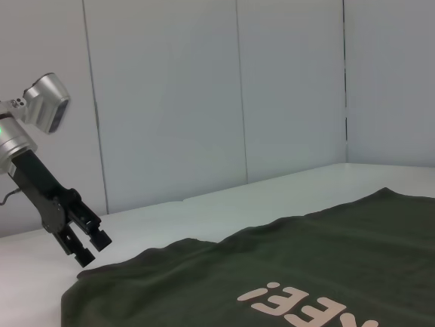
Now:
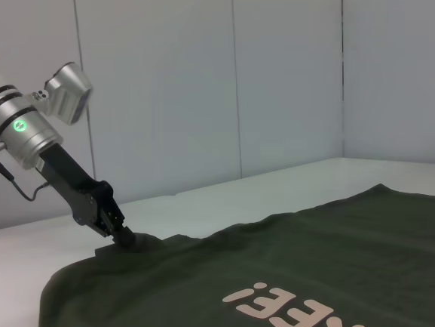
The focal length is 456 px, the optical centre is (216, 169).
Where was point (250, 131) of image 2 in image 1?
[255, 137]
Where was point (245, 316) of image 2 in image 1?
[260, 313]
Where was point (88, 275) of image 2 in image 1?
[106, 277]
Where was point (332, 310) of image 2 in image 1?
[344, 307]
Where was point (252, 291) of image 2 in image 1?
[266, 290]
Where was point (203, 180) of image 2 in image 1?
[209, 186]
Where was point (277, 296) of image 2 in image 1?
[290, 294]
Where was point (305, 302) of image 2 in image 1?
[318, 300]
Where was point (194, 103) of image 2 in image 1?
[200, 110]
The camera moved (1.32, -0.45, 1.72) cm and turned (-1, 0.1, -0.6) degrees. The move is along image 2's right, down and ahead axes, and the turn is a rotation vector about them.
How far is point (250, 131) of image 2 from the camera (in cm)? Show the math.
In image 1: (255, 137)
Lens distortion: small
Without the rotation = (255, 137) rotated by (1, -0.1, 0.6) degrees = (255, 129)
Parallax in x = 255 - 250 = 5 px, too small to triangulate
Estimated depth ≈ 116.7 cm
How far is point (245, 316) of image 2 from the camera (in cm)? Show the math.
In image 1: (260, 313)
Lens distortion: small
Without the rotation = (260, 313) rotated by (1, -0.1, 0.6) degrees = (258, 305)
Parallax in x = 258 - 245 = 13 px
Pixels from centre = 258 - 216 = 42 px
Depth = (focal length × move right - pixels from centre × move ahead) / parallax = (456 × 1.32 - 42 × 1.72) / 13 = (601.92 - 72.24) / 13 = 529.68 / 13 = 40.7 cm
